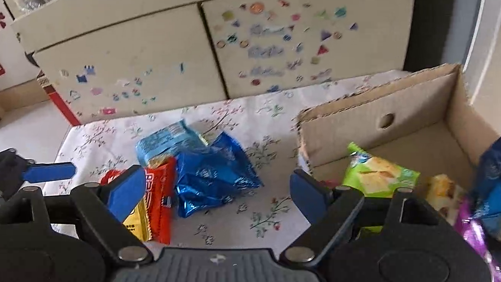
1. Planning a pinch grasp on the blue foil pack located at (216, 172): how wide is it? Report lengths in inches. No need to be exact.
3 inches
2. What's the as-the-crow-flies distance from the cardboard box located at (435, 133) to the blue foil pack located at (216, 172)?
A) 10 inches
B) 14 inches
A
